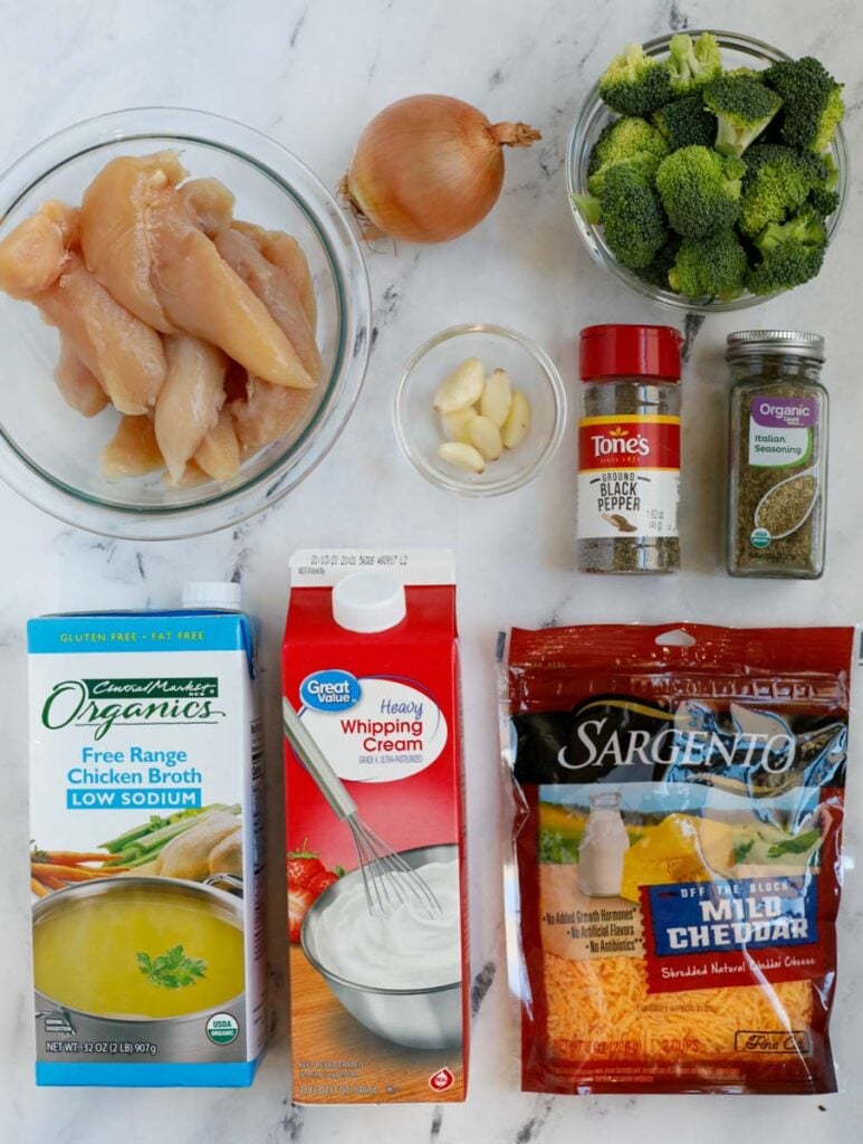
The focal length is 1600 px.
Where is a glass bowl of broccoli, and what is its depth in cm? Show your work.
Location: (710, 171)
Edge pixels: (573, 207), (843, 134)
Apparent size = √((843 − 573)² + (207 − 134)²) = 280 px
Real size ≈ 11.3 cm
Distance = focal length × real size / apparent size = 1600 × 11.3 / 280 = 64.6 cm
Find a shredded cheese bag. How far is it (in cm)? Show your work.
Location: (677, 854)
Edge pixels: (673, 1090), (677, 627)
Apparent size = √((677 − 673)² + (1090 − 627)²) = 463 px
Real size ≈ 19.7 cm
Distance = focal length × real size / apparent size = 1600 × 19.7 / 463 = 68.1 cm
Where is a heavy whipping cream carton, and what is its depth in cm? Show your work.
Location: (374, 828)
Edge pixels: (370, 554), (383, 1098)
Apparent size = √((383 − 370)² + (1098 − 554)²) = 544 px
Real size ≈ 21.8 cm
Distance = focal length × real size / apparent size = 1600 × 21.8 / 544 = 64.1 cm
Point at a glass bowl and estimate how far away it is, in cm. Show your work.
Location: (605, 115)
Edge pixels: (603, 267), (772, 47)
Apparent size = √((772 − 603)² + (267 − 47)²) = 277 px
Real size ≈ 11.8 cm
Distance = focal length × real size / apparent size = 1600 × 11.8 / 277 = 68.2 cm
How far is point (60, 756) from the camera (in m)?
0.649
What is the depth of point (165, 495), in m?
0.678
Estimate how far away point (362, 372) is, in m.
0.683
